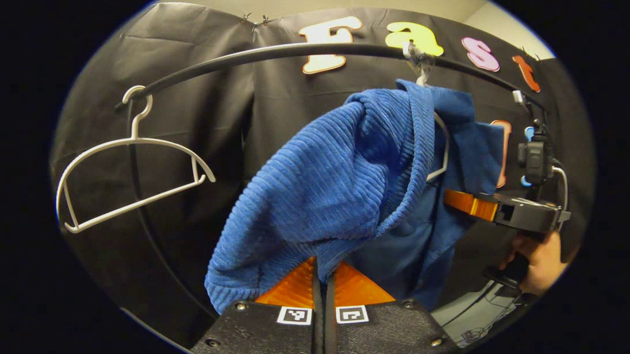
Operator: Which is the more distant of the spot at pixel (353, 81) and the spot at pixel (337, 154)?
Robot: The spot at pixel (353, 81)
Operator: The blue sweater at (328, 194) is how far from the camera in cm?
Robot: About 10.2 centimeters
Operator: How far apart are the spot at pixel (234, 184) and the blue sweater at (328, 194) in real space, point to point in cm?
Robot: About 62.8 centimeters
